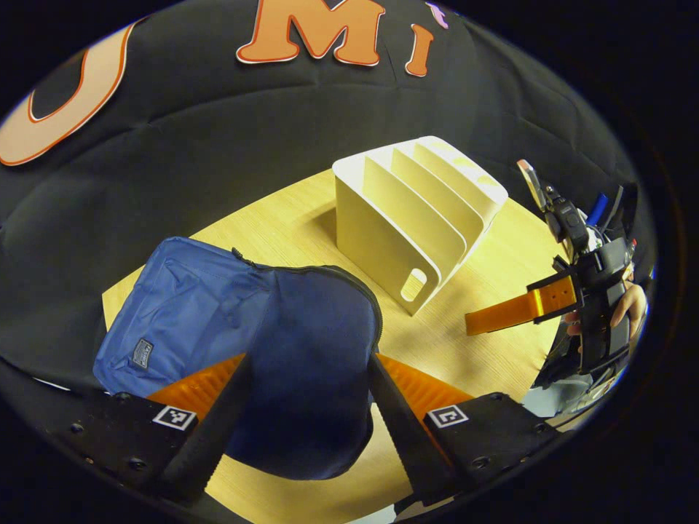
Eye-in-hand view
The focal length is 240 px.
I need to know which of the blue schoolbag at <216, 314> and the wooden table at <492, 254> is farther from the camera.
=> It would be the wooden table.
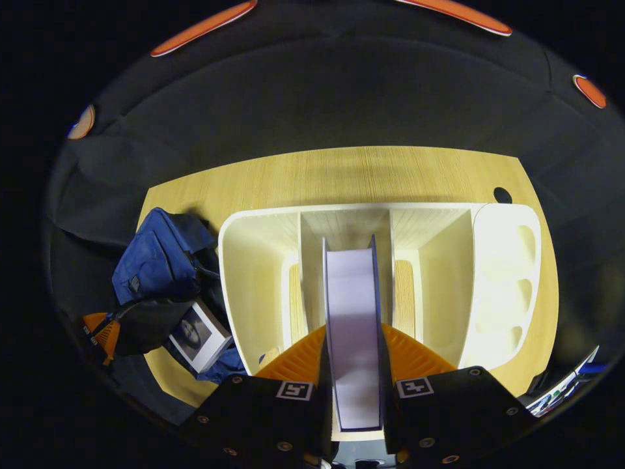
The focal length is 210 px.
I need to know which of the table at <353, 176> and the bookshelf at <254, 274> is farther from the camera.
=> It would be the table.
